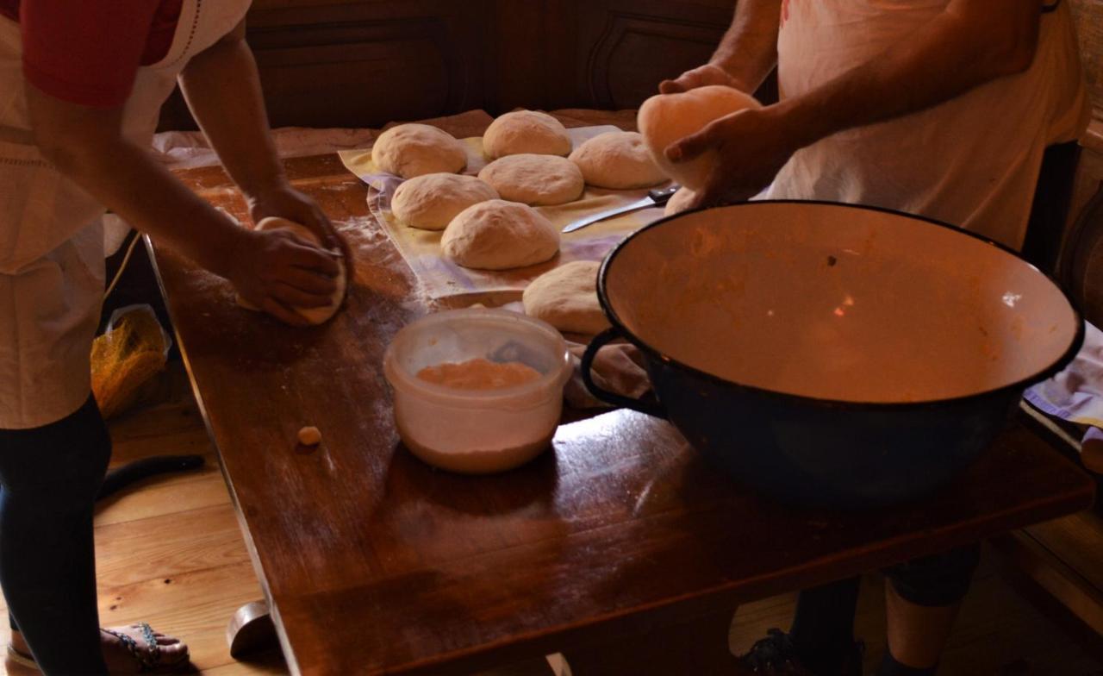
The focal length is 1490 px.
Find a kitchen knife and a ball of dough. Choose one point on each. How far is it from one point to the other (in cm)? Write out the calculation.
Kitchen knife: pixel (626, 209), depth ≈ 205.1 cm
Ball of dough: pixel (500, 236), depth ≈ 185.4 cm
Difference across the image ≈ 17.6 cm
Depth difference = 205.1 - 185.4 = 19.7 cm
Distance = sqrt(difference across the image^2 + depth difference^2) = sqrt(17.6^2 + 19.7^2) = 26.4 cm
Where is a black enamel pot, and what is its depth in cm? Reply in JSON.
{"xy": [834, 342], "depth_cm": 143.6}
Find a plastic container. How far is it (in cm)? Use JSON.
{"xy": [477, 411], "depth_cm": 132.9}
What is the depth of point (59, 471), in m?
1.595
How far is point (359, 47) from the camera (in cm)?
268.1
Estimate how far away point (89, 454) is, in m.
1.621
